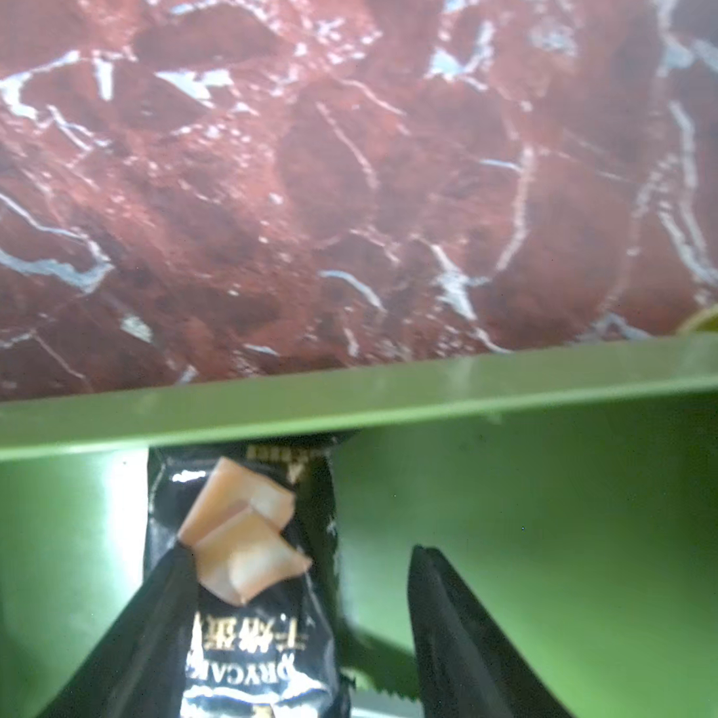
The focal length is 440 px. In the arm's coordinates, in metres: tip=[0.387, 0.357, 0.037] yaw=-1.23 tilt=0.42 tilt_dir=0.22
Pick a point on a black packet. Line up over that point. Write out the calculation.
Black packet: at (261, 667)
Going straight down, the gripper lands at: (304, 570)
Offset right in the image ≈ -0.010 m
Offset up in the image ≈ -0.018 m
Image right, in the arm's axes = (cos(yaw), sin(yaw)) = (cos(-1.23), sin(-1.23)) = (0.334, -0.942)
Image up, in the arm's axes = (-sin(yaw), cos(yaw)) = (0.942, 0.334)
Move = offset right * image right + offset up * image up = -0.010 * (0.334, -0.942) + (-0.018) * (0.942, 0.334) = (-0.020, 0.003) m
New position = tip + move = (0.387, 0.357) + (-0.020, 0.003) = (0.367, 0.360) m
Distance to move = sqrt((-0.020)^2 + 0.003^2) = 0.02022 m
Lined up already (within 0.02 m)? 0.02022 >= 0.02, so no
